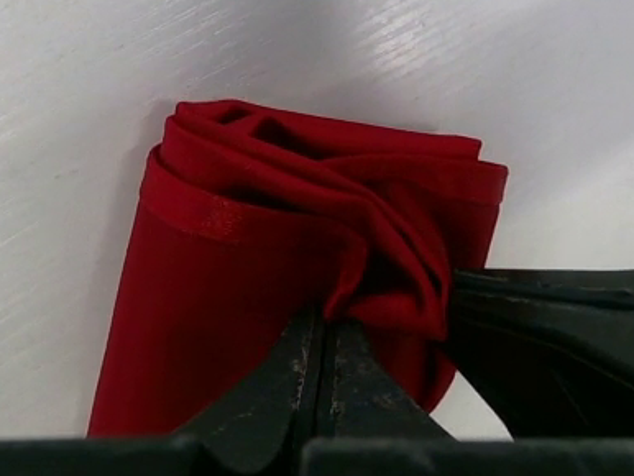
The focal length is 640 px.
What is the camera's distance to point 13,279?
135 mm

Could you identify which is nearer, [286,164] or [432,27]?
[286,164]

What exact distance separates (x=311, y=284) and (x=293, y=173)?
0.92 inches

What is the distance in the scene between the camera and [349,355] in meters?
0.110

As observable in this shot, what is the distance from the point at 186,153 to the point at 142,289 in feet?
0.096

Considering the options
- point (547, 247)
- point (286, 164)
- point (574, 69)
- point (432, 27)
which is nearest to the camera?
point (286, 164)

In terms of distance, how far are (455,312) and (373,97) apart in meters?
0.055

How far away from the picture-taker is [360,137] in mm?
140

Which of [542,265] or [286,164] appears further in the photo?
[542,265]

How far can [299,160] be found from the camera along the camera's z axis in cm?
12.9

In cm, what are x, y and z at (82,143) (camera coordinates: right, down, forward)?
(-4.6, -1.9, 13.0)

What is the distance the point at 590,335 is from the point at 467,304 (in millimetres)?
29

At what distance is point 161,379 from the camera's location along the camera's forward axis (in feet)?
0.445

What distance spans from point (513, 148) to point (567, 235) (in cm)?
3.9

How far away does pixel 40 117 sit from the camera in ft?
0.412

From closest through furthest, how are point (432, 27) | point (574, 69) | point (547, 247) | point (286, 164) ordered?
point (286, 164) < point (432, 27) < point (574, 69) < point (547, 247)

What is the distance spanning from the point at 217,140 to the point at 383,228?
0.037 m

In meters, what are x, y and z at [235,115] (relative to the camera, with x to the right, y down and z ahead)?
(-0.017, -0.025, 0.134)

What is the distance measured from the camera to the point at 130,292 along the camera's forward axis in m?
0.133

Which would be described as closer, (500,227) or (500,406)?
(500,406)

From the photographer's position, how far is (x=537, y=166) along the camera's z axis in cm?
17.8

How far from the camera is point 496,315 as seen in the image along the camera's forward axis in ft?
0.383

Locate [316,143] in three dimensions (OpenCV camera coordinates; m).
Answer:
(0.000, -0.020, 0.137)
